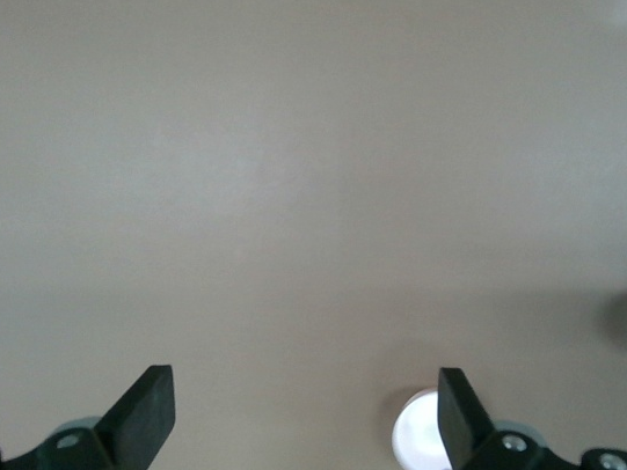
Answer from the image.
From the viewpoint of this photo, the surface at (551,92) is 567 millimeters away.
Along the viewing axis, the surface at (48,210) lies beyond the surface at (625,371) by 87 millimeters.
In the real scene, the surface at (343,292) and the surface at (617,390) are separated by 390 millimeters, point to point.
